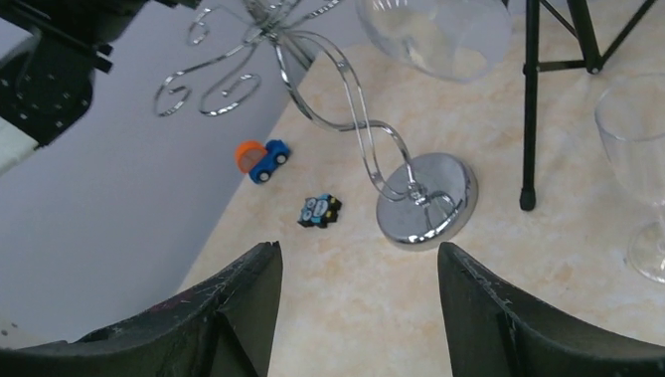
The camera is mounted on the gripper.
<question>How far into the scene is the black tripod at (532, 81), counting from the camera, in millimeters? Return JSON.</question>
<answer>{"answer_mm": 421}</answer>
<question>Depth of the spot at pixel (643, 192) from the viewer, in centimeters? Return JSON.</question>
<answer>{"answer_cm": 27.8}</answer>
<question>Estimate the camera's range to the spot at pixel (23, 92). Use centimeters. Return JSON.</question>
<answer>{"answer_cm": 32.8}</answer>
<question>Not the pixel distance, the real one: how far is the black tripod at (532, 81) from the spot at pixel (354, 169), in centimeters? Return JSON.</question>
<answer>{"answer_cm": 35.3}</answer>
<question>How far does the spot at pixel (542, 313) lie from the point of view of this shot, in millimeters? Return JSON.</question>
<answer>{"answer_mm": 83}</answer>
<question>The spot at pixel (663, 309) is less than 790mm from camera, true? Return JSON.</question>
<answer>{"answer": true}</answer>
